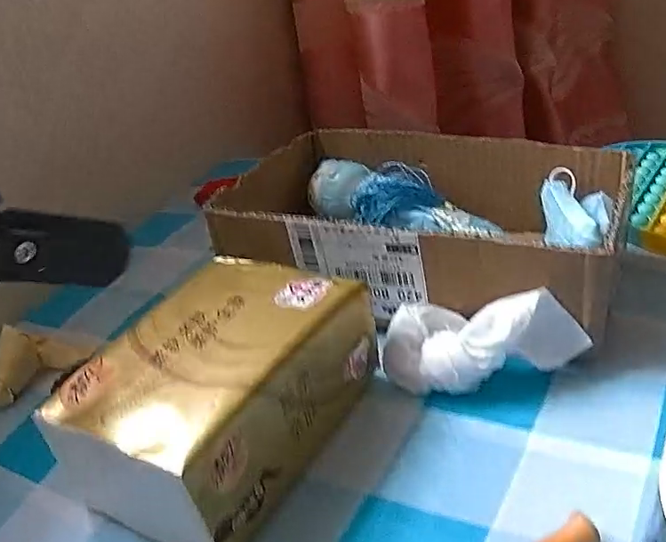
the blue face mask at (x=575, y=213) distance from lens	32.1 cm
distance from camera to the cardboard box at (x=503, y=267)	30.5 cm
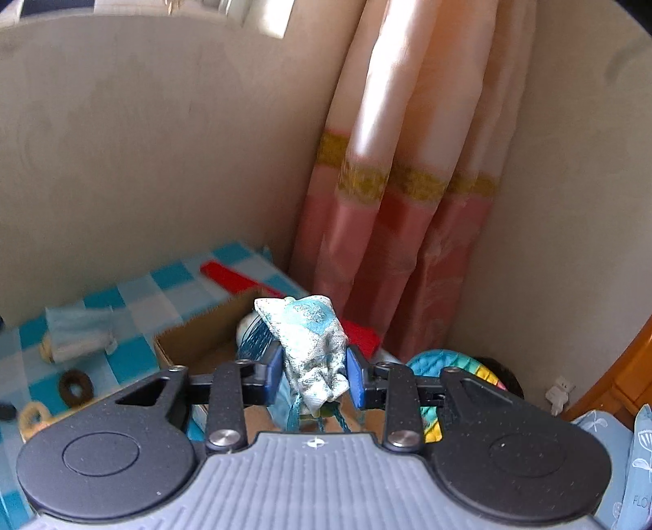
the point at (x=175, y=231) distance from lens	40.8 cm
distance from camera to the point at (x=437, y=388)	8.4 cm
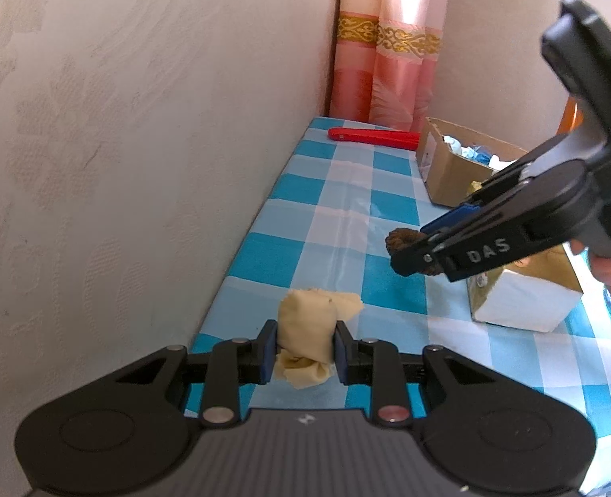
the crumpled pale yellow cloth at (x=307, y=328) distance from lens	12.8 cm
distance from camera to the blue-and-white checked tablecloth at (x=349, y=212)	30.4 cm
